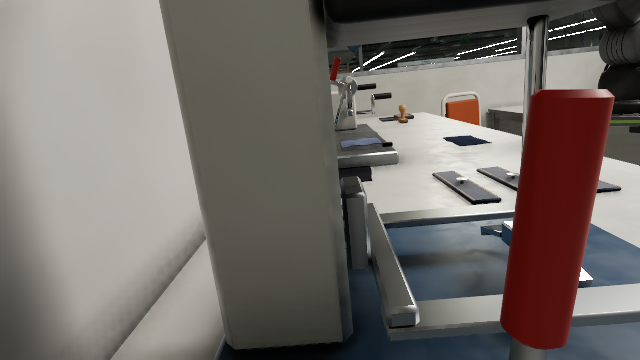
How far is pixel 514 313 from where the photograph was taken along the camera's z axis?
0.282 ft

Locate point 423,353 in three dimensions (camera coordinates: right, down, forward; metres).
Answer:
(0.053, 0.089, 0.180)

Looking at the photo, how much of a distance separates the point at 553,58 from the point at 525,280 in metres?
3.007

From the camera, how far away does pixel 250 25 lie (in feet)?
0.484

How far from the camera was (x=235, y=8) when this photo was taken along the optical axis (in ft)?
0.479

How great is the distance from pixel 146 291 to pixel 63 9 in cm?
25.8

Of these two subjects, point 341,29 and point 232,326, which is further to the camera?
point 232,326

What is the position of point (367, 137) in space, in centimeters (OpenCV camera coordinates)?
(13.3, -11.9, 98.5)

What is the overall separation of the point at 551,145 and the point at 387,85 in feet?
8.516

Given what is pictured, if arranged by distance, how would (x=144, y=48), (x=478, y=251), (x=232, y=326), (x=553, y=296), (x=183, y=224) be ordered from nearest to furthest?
(x=553, y=296), (x=232, y=326), (x=478, y=251), (x=144, y=48), (x=183, y=224)

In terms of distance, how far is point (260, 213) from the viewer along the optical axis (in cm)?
16.9

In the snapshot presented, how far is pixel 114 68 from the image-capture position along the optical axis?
334mm

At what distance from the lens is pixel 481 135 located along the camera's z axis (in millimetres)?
1003

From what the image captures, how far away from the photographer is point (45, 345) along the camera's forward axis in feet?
0.753

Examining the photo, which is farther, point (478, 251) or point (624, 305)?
point (478, 251)

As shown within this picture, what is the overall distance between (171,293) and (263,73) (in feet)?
0.889

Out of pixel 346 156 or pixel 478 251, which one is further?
pixel 346 156

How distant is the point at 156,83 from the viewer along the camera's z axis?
1.359 feet

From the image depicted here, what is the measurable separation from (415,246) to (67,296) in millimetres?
266

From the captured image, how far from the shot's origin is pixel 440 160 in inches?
29.87

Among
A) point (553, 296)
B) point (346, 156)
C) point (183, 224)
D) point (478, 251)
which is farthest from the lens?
point (346, 156)

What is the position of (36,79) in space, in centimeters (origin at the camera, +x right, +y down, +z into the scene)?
(-19.5, -6.9, 24.3)
